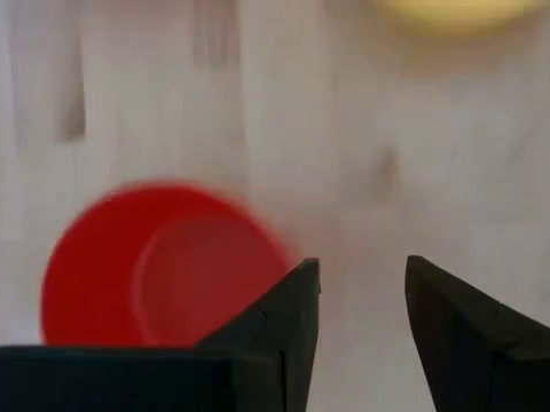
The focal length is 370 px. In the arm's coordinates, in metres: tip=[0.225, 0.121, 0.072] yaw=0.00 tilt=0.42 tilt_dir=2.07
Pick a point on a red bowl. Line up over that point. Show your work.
Red bowl: pixel (165, 261)
Where the gripper would land: (377, 248)
Offset right in the image: about -0.112 m
Offset up in the image: about -0.009 m
Image right, in the arm's axes = (cos(yaw), sin(yaw)) = (cos(0.00), sin(0.00)) = (1.000, 0.000)
Image up, in the arm's axes = (-sin(yaw), cos(yaw)) = (0.000, 1.000)
Move = offset right * image right + offset up * image up = -0.112 * (1.000, 0.000) + (-0.009) * (0.000, 1.000) = (-0.112, -0.009) m
Goal = tip + move = (0.225, 0.121) + (-0.112, -0.009) = (0.113, 0.112) m
Length of the move = sqrt((-0.112)^2 + (-0.009)^2) = 0.112 m
Lined up to begin with (within 0.02 m)? 0.112 >= 0.02, so no
